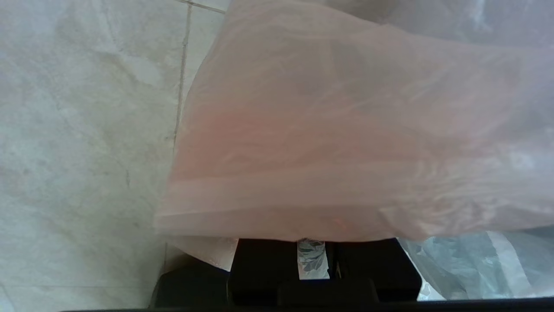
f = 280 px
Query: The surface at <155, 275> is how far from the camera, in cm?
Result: 60.2 centimetres.
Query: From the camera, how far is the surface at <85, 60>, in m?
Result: 0.334 metres.
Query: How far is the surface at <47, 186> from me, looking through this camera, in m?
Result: 0.439 metres.
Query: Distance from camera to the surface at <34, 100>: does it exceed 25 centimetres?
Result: Yes.
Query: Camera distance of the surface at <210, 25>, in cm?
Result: 32.7 centimetres.
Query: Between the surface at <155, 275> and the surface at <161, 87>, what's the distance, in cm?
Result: 43.0 centimetres.
